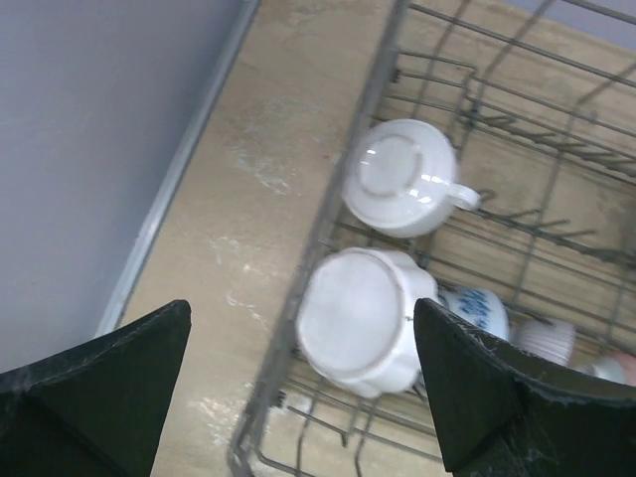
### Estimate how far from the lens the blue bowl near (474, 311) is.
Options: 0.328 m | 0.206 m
0.328 m

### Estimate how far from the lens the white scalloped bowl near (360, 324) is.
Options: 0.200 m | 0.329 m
0.329 m

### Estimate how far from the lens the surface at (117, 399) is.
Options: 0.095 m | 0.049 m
0.095 m

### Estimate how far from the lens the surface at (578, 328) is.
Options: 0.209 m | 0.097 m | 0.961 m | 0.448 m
0.448 m

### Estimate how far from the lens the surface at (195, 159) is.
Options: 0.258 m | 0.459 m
0.459 m

